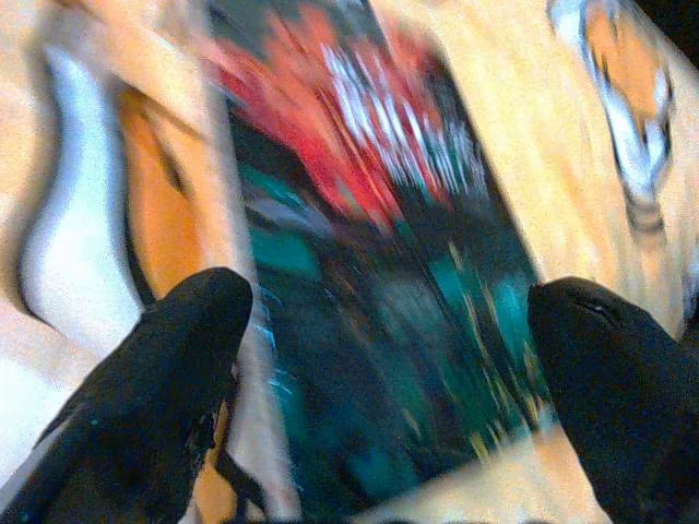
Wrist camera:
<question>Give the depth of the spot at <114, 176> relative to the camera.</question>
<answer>13.7 centimeters</answer>
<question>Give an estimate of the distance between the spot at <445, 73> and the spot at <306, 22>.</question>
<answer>8.6 centimeters</answer>
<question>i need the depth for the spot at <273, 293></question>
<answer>12.8 centimeters</answer>
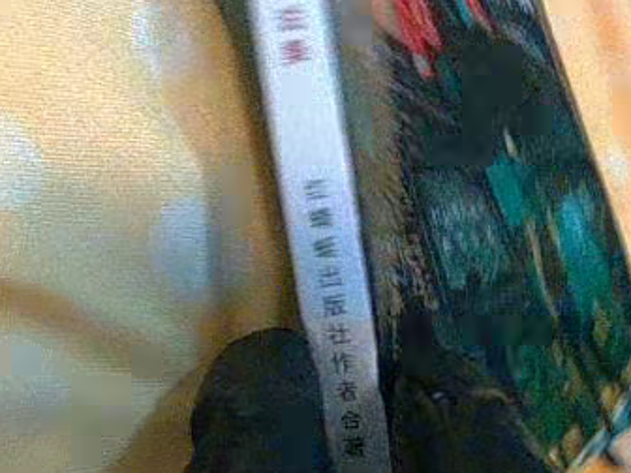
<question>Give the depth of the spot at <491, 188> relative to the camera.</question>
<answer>14.5 centimeters</answer>
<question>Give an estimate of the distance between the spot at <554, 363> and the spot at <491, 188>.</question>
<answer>3.9 centimeters</answer>
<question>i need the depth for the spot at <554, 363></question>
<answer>15.5 centimeters</answer>
